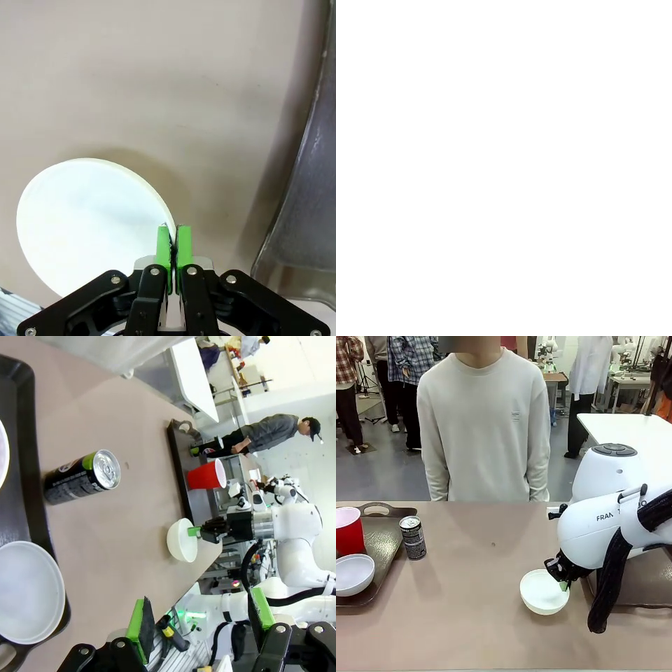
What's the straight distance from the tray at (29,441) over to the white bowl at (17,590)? 19.7 centimeters
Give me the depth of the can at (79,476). 29.8 centimeters
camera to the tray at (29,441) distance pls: 30.8 centimeters
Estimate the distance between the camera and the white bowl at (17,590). 26.6 centimeters
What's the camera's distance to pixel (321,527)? 55.2 centimeters
